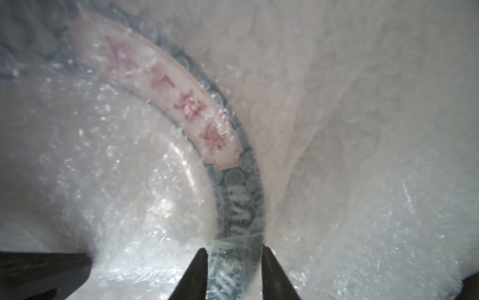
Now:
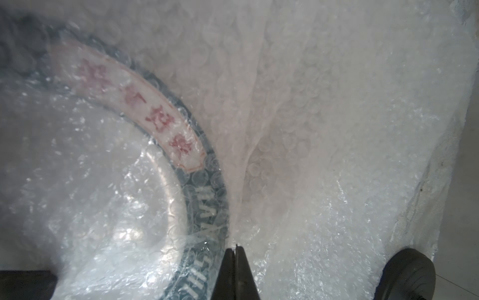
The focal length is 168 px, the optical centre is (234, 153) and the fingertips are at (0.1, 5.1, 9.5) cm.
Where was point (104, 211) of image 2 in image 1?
[134, 206]
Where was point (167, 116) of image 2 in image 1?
[198, 103]
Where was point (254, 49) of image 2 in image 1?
[316, 9]
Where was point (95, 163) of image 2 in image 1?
[123, 156]
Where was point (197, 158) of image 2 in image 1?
[232, 156]
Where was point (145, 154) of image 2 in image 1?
[173, 148]
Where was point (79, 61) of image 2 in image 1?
[101, 39]
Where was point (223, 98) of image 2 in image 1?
[269, 80]
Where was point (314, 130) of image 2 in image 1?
[386, 121]
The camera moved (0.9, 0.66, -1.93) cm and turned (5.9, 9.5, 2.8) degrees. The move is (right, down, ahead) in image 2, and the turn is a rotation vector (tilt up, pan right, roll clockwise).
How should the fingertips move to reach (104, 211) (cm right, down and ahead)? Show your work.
Same point in image 1: (134, 206)
Lens distortion: small
With the camera's turn undone = (134, 206) rotated by (-5.9, -9.5, -2.8) degrees = (90, 241)
Shift in y = 241 - 211 = 30 px
Pixels from centre = 241 - 153 = 88 px
Depth = (focal length * move down - pixels from centre * move ahead) / shift = (168 * 0.66 - 88 * (-1.93)) / 30 = (110.88 - (-169.84)) / 30 = 280.72 / 30 = 9.4 cm
Right of the camera ≈ -7.3 cm
Down from the camera ≈ 3.0 cm
Offset = (right, down, depth) - fingertips = (-7.3, 3.0, 9.4) - (0.1, 5.1, 9.5) = (-7.4, -2.1, -0.1) cm
Between the fingers? no
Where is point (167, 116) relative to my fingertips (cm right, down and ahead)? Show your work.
Same point in image 1: (198, 103)
Lens distortion: small
With the camera's turn undone = (198, 103) rotated by (-5.9, -9.5, -2.8) degrees = (167, 122)
Shift in y = 122 - 116 = 6 px, too small to triangulate
Estimated depth ≈ 9.6 cm
Right of the camera = (x - centre x) * depth / focal length = (167 - 234) * 9.6 / 168 = -3.8 cm
Down from the camera = (y - centre y) * depth / focal length = (116 - 153) * 9.6 / 168 = -2.1 cm
Offset = (right, down, depth) - fingertips = (-3.8, -2.1, 9.6) - (0.1, 5.1, 9.5) = (-3.9, -7.2, 0.1) cm
Between the fingers? no
